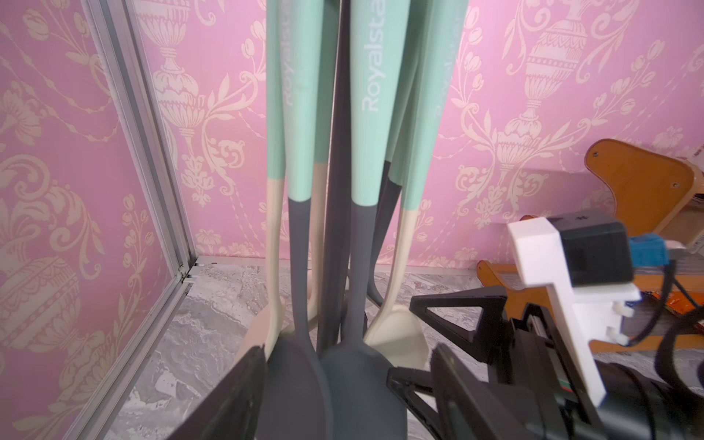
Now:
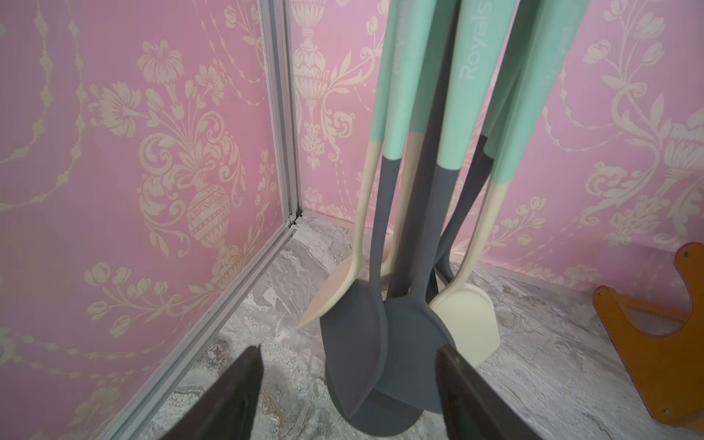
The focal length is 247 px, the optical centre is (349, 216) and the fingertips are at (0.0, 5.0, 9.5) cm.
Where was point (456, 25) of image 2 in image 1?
[348, 52]
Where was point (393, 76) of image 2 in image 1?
[285, 107]
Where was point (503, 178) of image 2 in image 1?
[413, 204]
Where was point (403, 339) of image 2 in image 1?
[344, 385]
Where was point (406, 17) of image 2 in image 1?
[290, 40]
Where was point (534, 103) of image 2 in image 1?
[430, 131]
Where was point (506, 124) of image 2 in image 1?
[408, 151]
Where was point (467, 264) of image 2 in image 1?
[391, 287]
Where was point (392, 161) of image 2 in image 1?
[300, 203]
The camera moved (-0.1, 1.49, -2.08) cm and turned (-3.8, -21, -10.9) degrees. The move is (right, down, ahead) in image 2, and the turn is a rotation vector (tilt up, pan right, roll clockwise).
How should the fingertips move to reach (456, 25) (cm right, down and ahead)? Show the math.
In image 1: (348, 52)
Lens distortion: small, but non-square pixels can throw off triangulation
Depth by eye ≈ 11.4 cm
Right of the camera ≈ 5.0 cm
Down from the camera ≈ -8.3 cm
Offset = (right, down, depth) − fingertips = (5.0, -8.3, 11.4) − (0.0, 5.0, 9.5) = (5.0, -13.3, 1.9) cm
Is that point where the fingertips would close? no
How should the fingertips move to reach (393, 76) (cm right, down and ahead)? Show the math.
In image 1: (285, 107)
Lens distortion: small, but non-square pixels can throw off triangulation
Depth by eye ≈ 12.4 cm
Right of the camera ≈ 2.2 cm
Down from the camera ≈ -6.6 cm
Offset = (right, down, depth) − fingertips = (2.2, -6.6, 12.4) − (0.0, 5.0, 9.5) = (2.2, -11.6, 2.9) cm
Is that point where the fingertips would close? no
